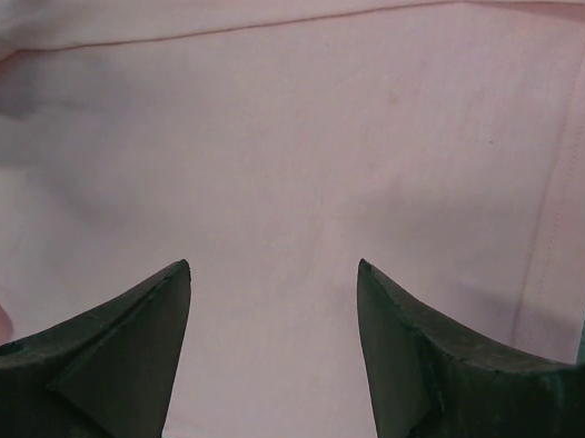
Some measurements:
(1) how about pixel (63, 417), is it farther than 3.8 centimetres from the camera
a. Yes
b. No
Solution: a.
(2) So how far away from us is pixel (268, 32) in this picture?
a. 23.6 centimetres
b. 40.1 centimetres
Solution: a.
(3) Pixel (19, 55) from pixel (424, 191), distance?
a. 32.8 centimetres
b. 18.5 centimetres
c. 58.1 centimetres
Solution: a.
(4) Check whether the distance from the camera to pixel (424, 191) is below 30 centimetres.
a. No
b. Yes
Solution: b.
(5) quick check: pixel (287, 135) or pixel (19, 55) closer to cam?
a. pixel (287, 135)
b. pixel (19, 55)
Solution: a.
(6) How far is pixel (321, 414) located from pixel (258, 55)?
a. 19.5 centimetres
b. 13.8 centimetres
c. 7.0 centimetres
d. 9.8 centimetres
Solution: a.
